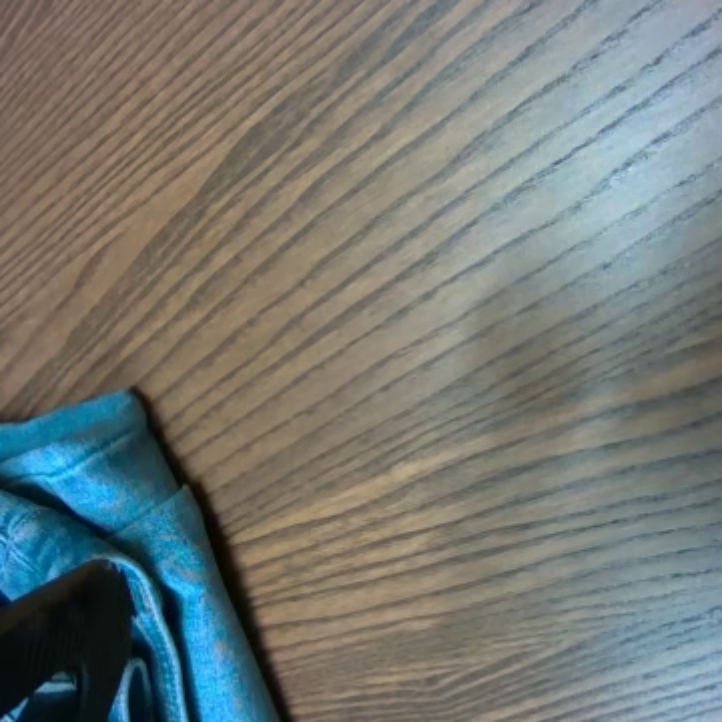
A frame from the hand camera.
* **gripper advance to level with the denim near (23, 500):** 5.0 inches.
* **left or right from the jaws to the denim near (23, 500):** Left.
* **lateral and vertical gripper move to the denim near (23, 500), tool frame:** Left by 6.2 inches, down by 3.1 inches.
